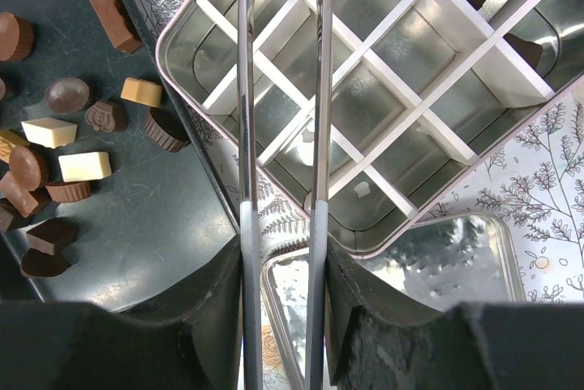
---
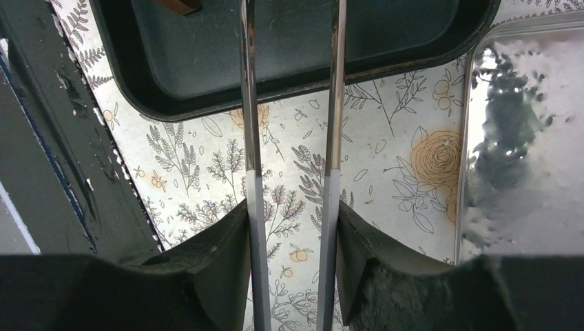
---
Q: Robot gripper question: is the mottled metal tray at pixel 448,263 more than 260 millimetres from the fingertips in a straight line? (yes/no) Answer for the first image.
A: No
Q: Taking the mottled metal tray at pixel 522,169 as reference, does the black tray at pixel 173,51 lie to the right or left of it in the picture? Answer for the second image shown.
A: left
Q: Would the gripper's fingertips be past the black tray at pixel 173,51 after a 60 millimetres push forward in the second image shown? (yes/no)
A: No
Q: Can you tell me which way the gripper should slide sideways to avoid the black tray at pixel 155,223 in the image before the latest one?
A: right
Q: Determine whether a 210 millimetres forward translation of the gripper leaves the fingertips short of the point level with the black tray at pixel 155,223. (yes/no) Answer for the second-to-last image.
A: No
